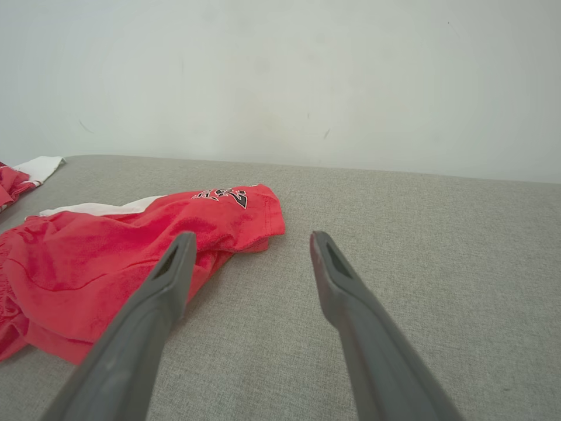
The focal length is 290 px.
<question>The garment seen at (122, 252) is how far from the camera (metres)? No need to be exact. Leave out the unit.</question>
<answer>0.22</answer>
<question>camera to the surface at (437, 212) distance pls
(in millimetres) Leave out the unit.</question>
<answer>312</answer>
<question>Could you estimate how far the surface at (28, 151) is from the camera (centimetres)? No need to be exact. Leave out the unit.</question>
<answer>74</answer>
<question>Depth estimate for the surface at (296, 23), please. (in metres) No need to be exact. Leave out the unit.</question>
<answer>0.43</answer>
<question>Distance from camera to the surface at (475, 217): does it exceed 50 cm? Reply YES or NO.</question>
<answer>NO</answer>
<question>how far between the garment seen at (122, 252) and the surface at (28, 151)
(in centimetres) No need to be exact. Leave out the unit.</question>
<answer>81</answer>
